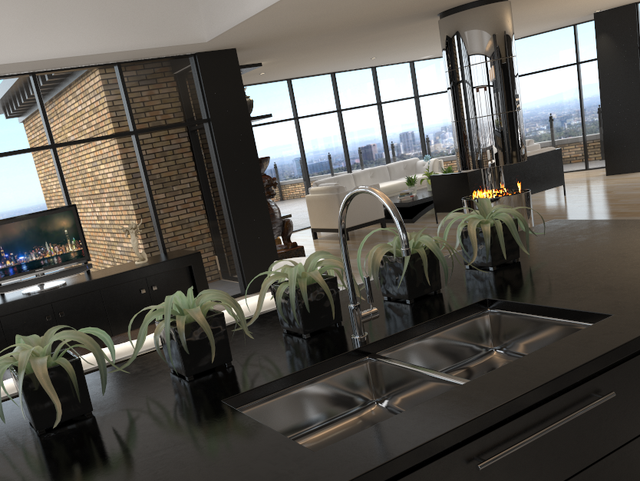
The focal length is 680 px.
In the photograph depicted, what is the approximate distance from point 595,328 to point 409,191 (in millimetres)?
9868

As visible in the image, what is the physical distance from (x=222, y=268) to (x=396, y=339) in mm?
6208

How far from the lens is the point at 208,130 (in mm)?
7766

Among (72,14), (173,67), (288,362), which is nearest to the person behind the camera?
(288,362)

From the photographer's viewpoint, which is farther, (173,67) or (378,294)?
(173,67)

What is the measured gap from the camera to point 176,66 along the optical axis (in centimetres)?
758

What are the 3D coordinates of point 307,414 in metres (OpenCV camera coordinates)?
(-0.03, 0.44, 1.70)

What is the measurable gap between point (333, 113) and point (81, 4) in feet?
24.3

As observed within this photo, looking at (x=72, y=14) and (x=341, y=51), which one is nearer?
(x=72, y=14)

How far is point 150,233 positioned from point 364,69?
7.60 metres

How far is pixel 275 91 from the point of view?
12718mm

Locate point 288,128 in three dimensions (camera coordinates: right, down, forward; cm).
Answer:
(-58, -205, 1289)

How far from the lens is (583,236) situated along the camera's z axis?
8.63 feet

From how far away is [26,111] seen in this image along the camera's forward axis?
22.2 ft

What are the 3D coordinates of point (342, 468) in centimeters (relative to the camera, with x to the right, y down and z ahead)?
(4, 39, 113)

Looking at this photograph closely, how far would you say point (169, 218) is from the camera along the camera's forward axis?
7.56 m

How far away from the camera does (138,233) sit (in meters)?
7.37

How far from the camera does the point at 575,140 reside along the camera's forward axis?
13823 mm

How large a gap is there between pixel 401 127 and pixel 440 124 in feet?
3.51

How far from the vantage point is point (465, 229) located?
2436mm

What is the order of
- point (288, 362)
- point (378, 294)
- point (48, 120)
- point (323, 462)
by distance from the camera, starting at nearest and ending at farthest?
1. point (323, 462)
2. point (288, 362)
3. point (378, 294)
4. point (48, 120)

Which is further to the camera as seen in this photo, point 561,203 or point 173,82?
point 561,203

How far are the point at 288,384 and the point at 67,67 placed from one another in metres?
6.15
